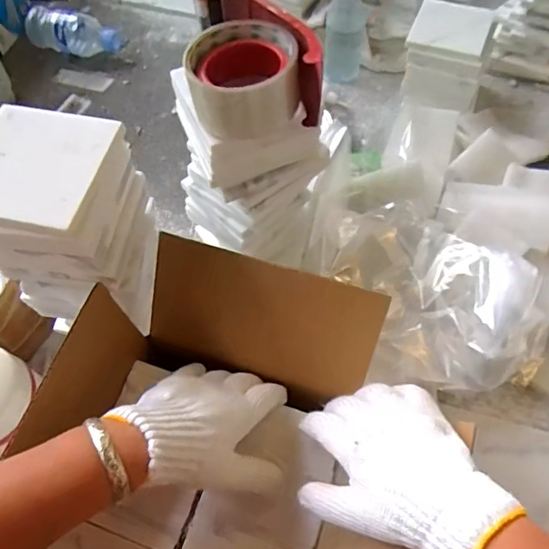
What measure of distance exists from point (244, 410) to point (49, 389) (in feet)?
0.481

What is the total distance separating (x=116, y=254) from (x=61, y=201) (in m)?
0.062

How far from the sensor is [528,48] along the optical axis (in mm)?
744

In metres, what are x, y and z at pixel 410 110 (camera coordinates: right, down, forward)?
(0.185, -0.222, 0.693)

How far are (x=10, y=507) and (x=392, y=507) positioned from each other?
22.4 centimetres

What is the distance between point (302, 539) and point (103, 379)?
0.701ft

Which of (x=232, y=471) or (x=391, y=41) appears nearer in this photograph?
(x=232, y=471)

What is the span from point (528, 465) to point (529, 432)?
3.5 centimetres

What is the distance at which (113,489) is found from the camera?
29.3cm

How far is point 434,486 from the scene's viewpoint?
0.292 meters

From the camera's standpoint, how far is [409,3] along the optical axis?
0.850m

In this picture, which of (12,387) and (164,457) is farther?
(12,387)

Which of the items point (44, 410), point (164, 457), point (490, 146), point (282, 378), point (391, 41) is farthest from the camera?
point (391, 41)

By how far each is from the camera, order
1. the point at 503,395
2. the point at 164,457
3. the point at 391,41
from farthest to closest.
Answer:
the point at 391,41, the point at 503,395, the point at 164,457

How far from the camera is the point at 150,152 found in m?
0.751

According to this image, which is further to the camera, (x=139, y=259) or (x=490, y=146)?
(x=490, y=146)

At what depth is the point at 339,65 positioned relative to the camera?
80.7 cm

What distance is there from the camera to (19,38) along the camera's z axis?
84.4cm

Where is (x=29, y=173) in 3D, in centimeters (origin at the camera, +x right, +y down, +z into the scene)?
(-17.5, -7.2, 35.0)

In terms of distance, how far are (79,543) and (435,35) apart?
2.379 ft

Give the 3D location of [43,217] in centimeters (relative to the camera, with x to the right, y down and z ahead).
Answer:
(-15.7, -3.8, 33.1)

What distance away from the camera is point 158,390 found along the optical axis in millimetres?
371

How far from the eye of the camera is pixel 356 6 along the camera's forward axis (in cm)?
73.9
